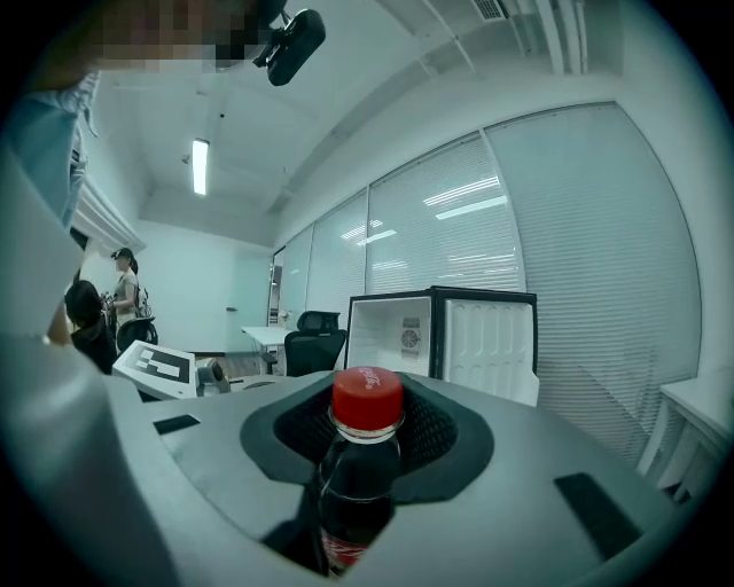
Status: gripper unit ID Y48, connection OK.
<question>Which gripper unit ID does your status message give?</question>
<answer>The gripper unit ID is Y48.</answer>
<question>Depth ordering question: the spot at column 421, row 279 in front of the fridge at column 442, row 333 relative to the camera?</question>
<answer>No.</answer>
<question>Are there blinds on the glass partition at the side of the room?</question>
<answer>Yes, there are.</answer>
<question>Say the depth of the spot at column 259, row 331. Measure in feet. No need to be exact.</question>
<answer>Looks like 6 ft.</answer>
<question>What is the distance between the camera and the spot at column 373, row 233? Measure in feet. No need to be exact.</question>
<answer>I'd estimate 5 ft.</answer>
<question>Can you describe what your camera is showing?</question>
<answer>A bottle with a red cap sits between the gripper's jaws in an office, with an open mini fridge, desks, chairs and a few people in the background.</answer>
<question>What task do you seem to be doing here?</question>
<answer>Handling a bottled drink.</answer>
